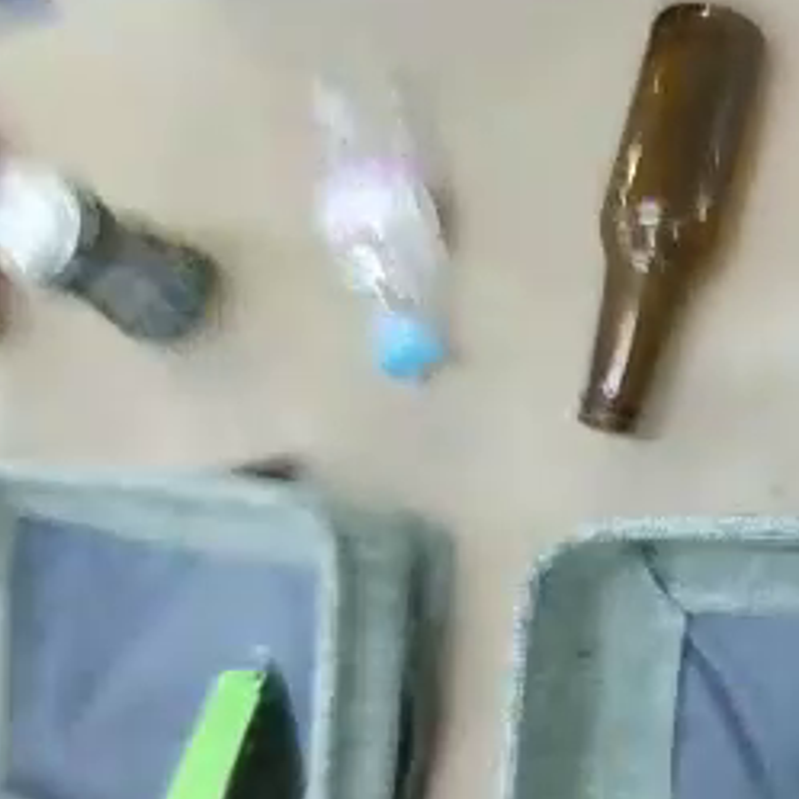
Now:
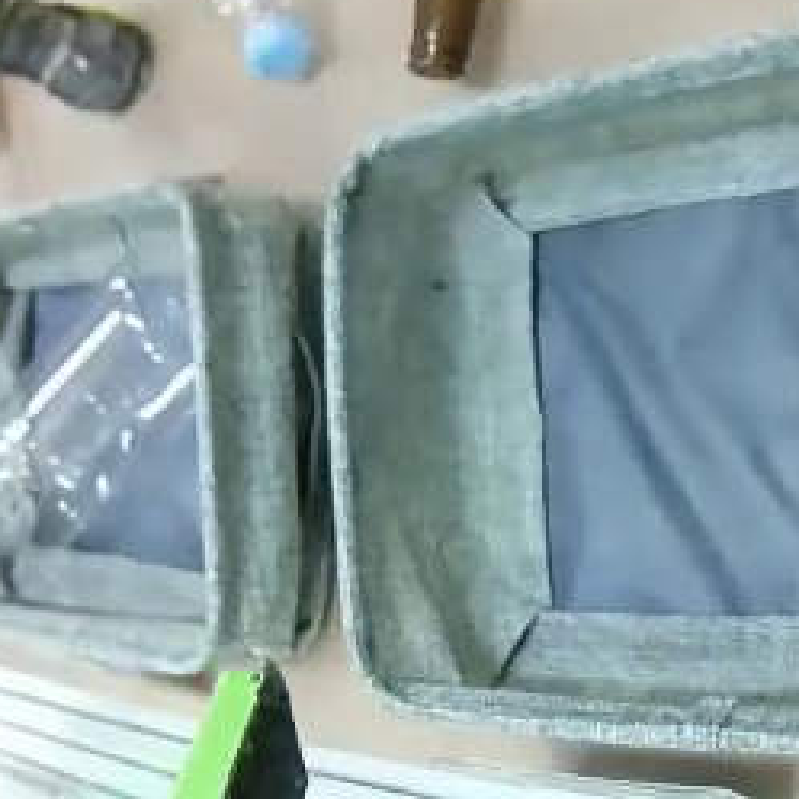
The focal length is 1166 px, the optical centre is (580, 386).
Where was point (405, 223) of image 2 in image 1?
[569, 593]
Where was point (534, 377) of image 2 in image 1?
[670, 758]
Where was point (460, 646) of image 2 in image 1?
out of view
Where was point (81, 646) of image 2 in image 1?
out of view
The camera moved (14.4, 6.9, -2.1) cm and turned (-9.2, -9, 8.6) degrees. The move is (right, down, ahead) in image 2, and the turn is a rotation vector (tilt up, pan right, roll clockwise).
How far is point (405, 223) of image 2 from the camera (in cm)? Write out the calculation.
Match in image 1: (569, 593)
Lens distortion: small
Corrected for the turn = (569, 593) rotated by (9.2, 9, -8.6) degrees = (769, 391)
Shift in x = 769 − 405 = 364 px
Pixels from centre = 769 − 580 = 189 px
Depth = (focal length × move right − pixels from centre × move ahead) / shift = (1166 × 14.4 − 189 × (-2.1)) / 364 = (16790.4 − (-396.9)) / 364 = 17187.3 / 364 = 47.2 cm
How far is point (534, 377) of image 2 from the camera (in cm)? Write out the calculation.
Match in image 1: (670, 758)
Lens distortion: too large to triangulate
Depth ≈ 48.3 cm
